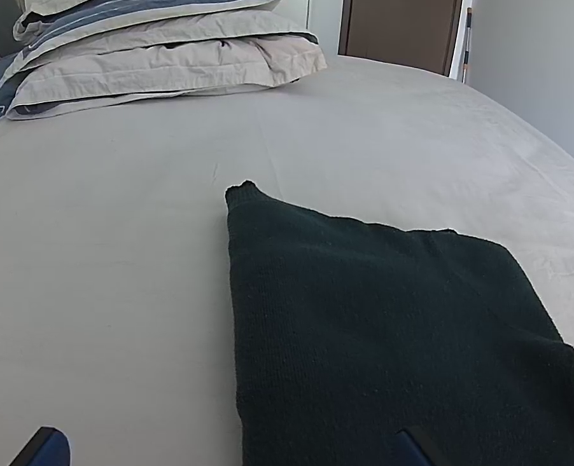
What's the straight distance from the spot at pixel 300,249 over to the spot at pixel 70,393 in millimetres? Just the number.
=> 185
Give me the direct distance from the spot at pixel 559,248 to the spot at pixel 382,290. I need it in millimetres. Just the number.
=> 341
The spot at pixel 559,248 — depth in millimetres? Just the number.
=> 429
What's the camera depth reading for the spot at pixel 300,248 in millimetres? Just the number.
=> 286
